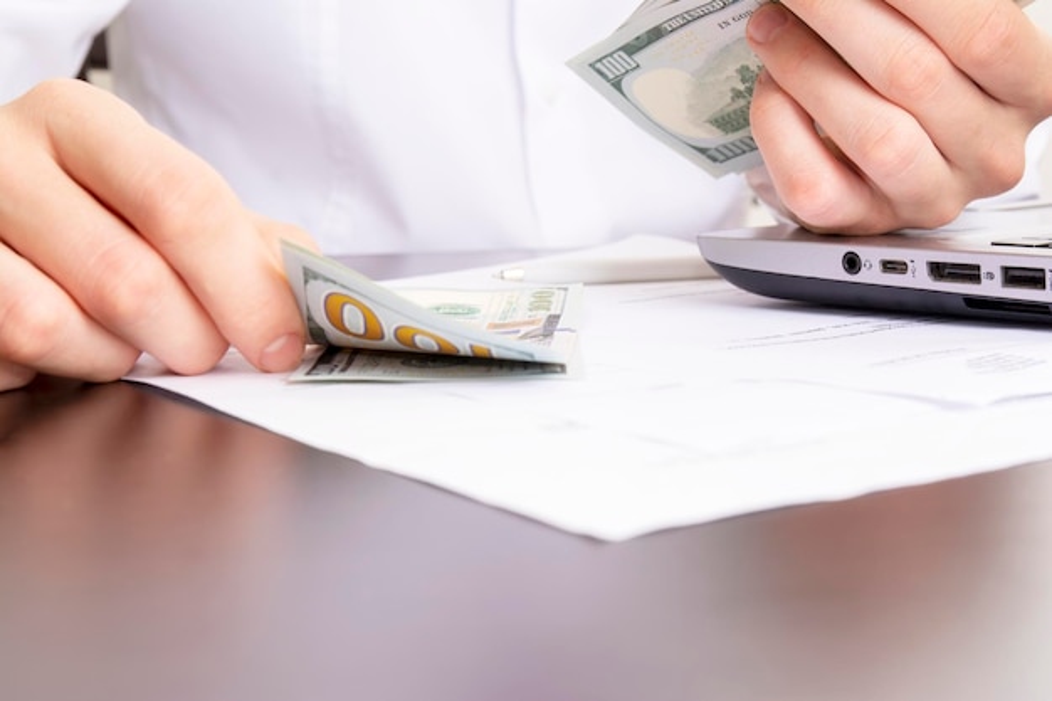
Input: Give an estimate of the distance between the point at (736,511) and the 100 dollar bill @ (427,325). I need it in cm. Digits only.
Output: 11.6
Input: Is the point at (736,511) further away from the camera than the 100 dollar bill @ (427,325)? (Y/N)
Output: N
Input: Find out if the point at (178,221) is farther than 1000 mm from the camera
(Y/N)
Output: N
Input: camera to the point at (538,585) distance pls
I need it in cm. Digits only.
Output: 30.8
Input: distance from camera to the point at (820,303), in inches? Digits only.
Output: 22.6
